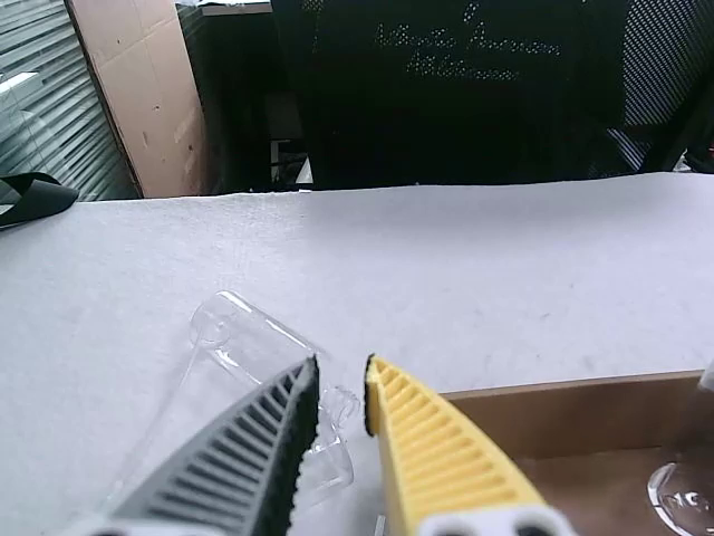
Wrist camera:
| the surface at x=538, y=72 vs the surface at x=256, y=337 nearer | The surface at x=256, y=337. |
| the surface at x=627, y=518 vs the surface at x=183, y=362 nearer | The surface at x=627, y=518. |
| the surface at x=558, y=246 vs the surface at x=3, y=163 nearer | The surface at x=558, y=246. |
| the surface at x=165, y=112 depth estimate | 99.2 centimetres. |
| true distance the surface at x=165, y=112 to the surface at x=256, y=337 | 82.1 centimetres. |
